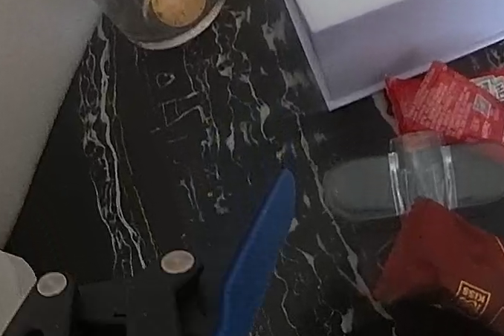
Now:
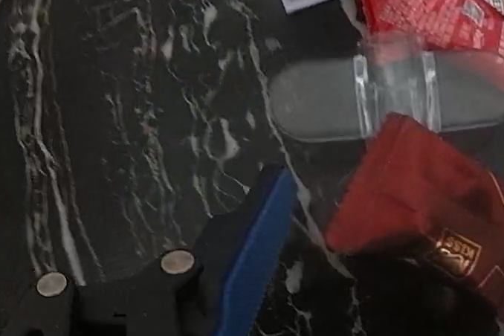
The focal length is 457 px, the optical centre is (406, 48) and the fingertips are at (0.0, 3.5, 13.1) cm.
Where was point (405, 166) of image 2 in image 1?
[430, 236]
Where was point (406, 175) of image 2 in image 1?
[431, 243]
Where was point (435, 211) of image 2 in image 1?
[453, 268]
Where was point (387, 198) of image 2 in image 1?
[417, 260]
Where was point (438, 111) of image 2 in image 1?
[455, 192]
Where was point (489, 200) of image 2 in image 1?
[496, 258]
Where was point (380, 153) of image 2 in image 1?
[412, 227]
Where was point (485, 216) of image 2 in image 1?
[493, 270]
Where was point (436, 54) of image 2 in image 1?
[452, 147]
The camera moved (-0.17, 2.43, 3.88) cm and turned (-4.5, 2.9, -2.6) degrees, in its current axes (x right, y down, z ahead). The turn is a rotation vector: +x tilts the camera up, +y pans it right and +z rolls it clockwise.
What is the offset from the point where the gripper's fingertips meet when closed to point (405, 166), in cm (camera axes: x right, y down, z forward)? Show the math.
Same point in image 1: (430, 236)
Lens distortion: too large to triangulate
Depth by eye ≈ 12.2 cm
Right of the camera = (x - centre x) * depth / focal length = (405 - 406) * 12.2 / 457 = 0.0 cm
Down from the camera = (y - centre y) * depth / focal length = (166 - 48) * 12.2 / 457 = 3.2 cm
Offset = (right, down, depth) - fingertips = (0.0, 3.2, 12.2) - (0.0, 3.5, 13.1) = (0.0, -0.3, -0.9) cm
Between the fingers? yes
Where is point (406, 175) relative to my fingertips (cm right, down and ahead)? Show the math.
Same point in image 1: (431, 243)
Lens distortion: too large to triangulate
Depth by eye ≈ 12.1 cm
Right of the camera = (x - centre x) * depth / focal length = (406 - 406) * 12.1 / 457 = 0.0 cm
Down from the camera = (y - centre y) * depth / focal length = (175 - 48) * 12.1 / 457 = 3.4 cm
Offset = (right, down, depth) - fingertips = (0.0, 3.4, 12.1) - (0.0, 3.5, 13.1) = (0.0, -0.1, -1.0) cm
Between the fingers? yes
